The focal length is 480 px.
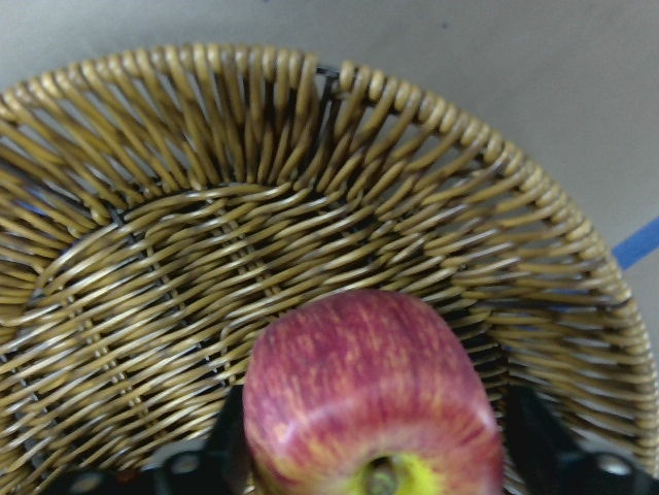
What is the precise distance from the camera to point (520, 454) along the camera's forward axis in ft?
0.455

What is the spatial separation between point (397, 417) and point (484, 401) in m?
0.023

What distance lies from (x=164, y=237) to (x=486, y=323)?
11.1 centimetres

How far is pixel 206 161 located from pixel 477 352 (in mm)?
112

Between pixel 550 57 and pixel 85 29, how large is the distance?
0.141 metres

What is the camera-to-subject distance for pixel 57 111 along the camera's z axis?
121 mm

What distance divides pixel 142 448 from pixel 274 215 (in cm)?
9.5

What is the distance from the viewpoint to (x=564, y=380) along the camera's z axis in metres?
0.158

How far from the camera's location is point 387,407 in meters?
0.098

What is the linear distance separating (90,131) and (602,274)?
0.150 meters

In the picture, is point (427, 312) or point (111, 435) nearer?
point (427, 312)

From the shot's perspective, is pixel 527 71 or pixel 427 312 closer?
pixel 427 312

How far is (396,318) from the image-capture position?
10.5cm

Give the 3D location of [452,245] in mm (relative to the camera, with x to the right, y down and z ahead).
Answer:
(38, 0, 151)

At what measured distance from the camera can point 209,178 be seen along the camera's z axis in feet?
0.494

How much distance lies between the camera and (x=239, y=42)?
0.143 metres

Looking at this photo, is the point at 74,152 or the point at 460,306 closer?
the point at 74,152

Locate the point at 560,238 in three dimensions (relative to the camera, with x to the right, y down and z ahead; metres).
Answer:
(0.065, -0.002, 0.137)

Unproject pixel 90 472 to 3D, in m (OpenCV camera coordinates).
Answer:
(-0.053, 0.049, 0.102)

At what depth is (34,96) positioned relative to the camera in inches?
4.57

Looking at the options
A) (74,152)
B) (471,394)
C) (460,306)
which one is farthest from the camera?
(460,306)

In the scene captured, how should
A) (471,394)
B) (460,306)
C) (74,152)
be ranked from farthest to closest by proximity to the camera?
(460,306)
(74,152)
(471,394)

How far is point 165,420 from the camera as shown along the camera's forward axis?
0.165 metres
